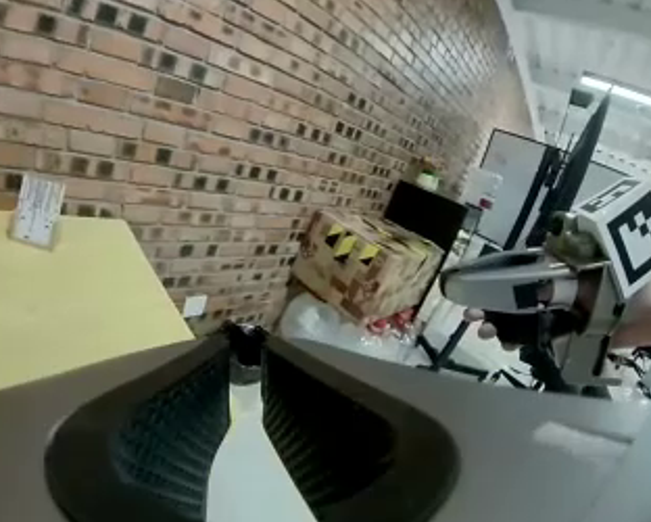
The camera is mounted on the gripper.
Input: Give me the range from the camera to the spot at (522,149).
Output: 2430 millimeters.
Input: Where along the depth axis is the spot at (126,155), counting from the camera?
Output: 638 millimeters.
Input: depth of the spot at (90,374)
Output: 66 millimeters.
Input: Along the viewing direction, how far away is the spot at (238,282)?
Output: 1228 millimeters.
